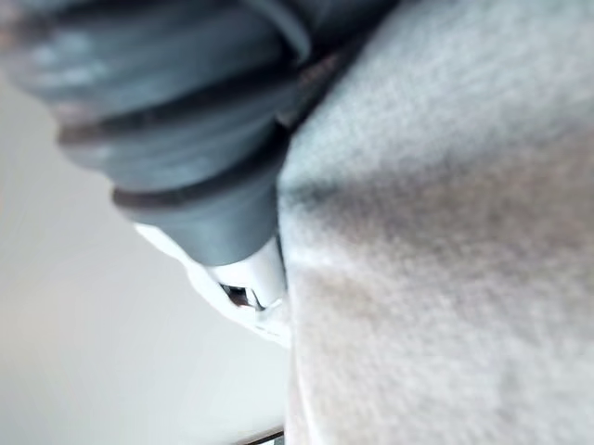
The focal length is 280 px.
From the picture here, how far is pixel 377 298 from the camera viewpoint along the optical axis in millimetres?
70

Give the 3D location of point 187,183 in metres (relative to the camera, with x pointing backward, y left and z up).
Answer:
(-0.066, 0.024, 0.012)

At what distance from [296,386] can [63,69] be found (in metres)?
0.094

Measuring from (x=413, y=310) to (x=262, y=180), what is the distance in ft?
0.158

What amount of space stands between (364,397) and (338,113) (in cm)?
7.5

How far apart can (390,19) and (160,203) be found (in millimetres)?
72

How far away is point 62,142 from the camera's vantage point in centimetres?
5.5

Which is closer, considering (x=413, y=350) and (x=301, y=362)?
(x=413, y=350)

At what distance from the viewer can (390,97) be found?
2.73 inches

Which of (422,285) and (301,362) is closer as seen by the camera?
(422,285)

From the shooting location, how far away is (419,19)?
0.065 m

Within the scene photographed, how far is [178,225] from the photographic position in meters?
0.071

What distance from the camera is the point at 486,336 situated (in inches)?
2.23

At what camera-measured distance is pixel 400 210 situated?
6.7 centimetres

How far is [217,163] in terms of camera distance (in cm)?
6.5

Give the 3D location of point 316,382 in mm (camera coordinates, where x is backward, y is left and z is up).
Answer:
(-79, -7, -42)

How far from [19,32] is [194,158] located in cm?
3.3

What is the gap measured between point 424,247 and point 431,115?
31 millimetres

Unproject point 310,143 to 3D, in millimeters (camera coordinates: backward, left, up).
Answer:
(-83, -6, 27)

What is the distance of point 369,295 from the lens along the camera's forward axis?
0.234 ft
